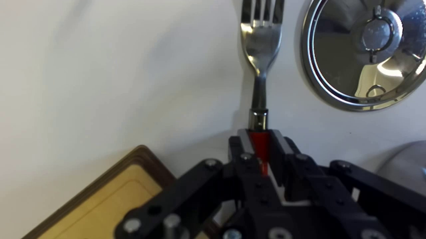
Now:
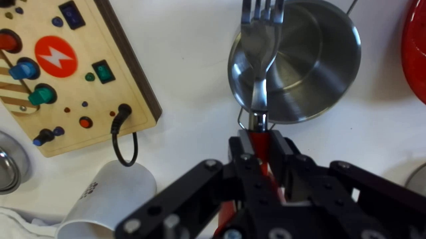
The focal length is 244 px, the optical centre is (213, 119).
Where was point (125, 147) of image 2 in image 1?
out of view
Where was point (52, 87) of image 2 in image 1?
out of view
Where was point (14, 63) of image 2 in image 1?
out of view
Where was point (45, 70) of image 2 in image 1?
out of view
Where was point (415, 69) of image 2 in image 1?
out of view
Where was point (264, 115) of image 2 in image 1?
moved
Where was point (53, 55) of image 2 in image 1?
out of view
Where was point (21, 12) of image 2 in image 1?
out of view
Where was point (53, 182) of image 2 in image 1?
out of view
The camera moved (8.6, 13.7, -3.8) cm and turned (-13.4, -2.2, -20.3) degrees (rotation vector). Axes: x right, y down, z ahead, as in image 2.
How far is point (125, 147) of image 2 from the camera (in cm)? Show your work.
Same point in image 1: out of view, so can't triangulate
Depth: about 31.2 cm
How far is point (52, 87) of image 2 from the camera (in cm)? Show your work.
Same point in image 1: out of view, so can't triangulate
Depth: about 25.1 cm
